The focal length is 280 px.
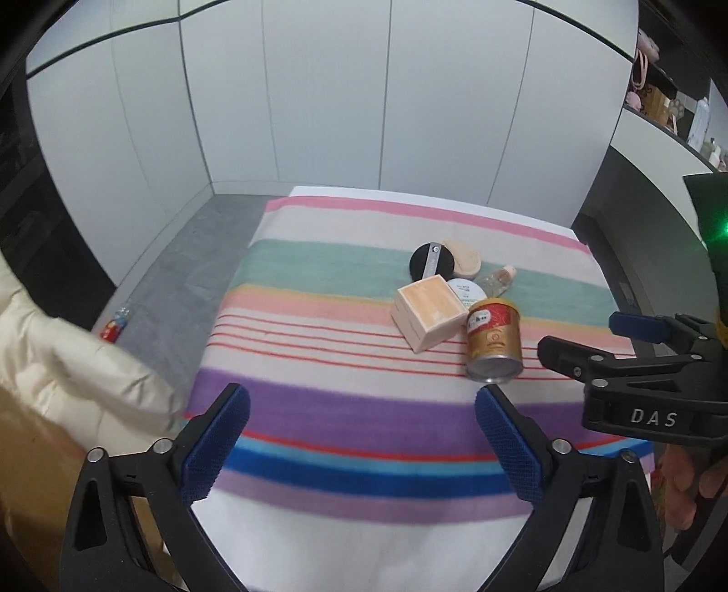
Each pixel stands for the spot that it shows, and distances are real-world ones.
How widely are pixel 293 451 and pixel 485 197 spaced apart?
115.7 cm

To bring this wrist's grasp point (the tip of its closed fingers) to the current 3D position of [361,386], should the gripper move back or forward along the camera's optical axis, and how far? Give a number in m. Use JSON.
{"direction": "forward", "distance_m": 0.113}

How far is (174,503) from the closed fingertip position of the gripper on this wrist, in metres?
0.099

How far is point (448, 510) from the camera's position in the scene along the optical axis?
17.7cm

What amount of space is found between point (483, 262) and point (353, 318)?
19.6 centimetres

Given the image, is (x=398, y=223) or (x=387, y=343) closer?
(x=387, y=343)

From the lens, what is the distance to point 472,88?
0.679 metres

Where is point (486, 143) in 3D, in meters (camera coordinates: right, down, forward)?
(0.467, -0.614, 0.836)

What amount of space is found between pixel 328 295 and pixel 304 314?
0.035 m

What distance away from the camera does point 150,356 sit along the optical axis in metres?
0.720

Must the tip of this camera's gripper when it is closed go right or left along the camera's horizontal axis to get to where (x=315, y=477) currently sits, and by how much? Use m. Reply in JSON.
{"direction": "left", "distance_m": 0.037}

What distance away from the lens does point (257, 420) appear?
219 millimetres

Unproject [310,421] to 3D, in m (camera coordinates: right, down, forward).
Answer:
(-0.044, 0.097, 0.223)

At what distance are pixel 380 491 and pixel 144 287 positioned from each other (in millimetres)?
1169

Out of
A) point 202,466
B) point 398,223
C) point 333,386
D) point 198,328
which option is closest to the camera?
point 202,466

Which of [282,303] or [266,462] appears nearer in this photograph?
[266,462]

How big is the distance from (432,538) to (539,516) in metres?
0.185

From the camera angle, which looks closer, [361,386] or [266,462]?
[266,462]

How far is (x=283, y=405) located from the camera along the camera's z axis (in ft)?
0.753

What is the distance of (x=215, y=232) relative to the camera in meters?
1.079

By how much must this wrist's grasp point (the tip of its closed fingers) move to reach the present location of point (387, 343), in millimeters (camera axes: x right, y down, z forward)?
(26, 0, 140)

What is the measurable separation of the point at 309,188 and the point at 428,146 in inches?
27.94

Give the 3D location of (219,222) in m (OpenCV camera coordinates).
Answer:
(-0.654, -0.394, 1.123)

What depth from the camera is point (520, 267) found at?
34.6cm

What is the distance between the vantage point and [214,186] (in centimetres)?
124.1

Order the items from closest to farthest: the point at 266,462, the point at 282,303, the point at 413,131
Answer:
1. the point at 266,462
2. the point at 282,303
3. the point at 413,131

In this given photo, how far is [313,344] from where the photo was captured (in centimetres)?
26.7
